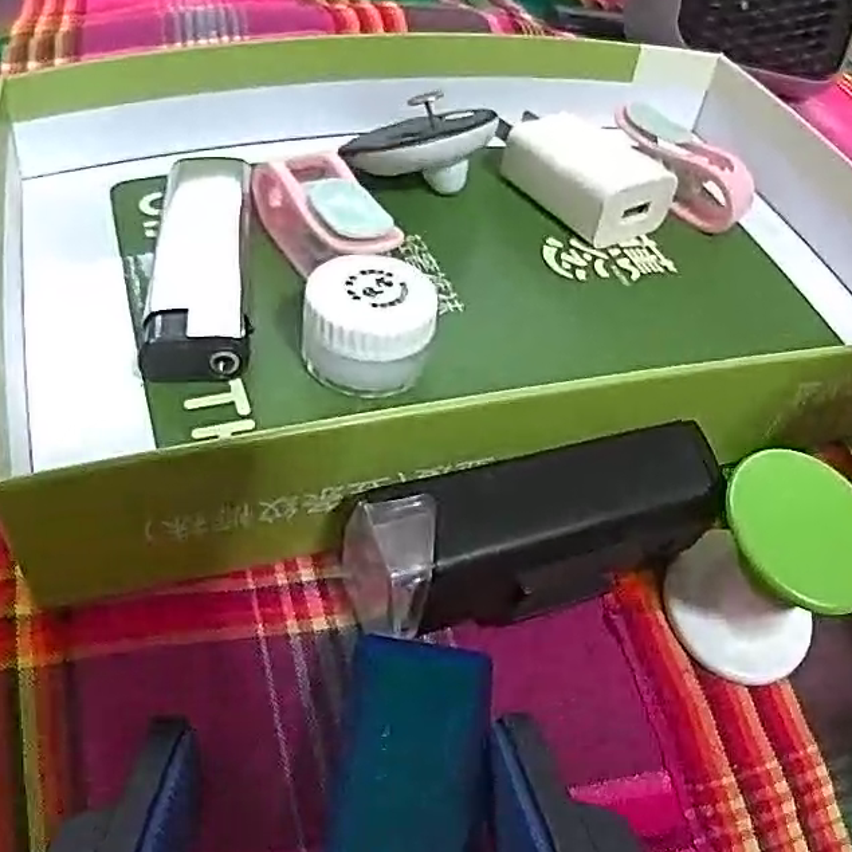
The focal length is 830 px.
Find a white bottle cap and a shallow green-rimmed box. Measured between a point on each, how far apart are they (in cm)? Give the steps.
White bottle cap: at (364, 305), depth ≈ 15.9 cm
Shallow green-rimmed box: at (118, 487), depth ≈ 11.7 cm
Difference in the image plane ≈ 5.3 cm
Depth difference = 15.9 - 11.7 = 4.2 cm
Distance = √(difference in the image plane² + depth difference²) = √(5.3² + 4.2²) = 6.8 cm
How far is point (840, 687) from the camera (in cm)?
14.0
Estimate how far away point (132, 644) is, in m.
0.137
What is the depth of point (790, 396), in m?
0.151
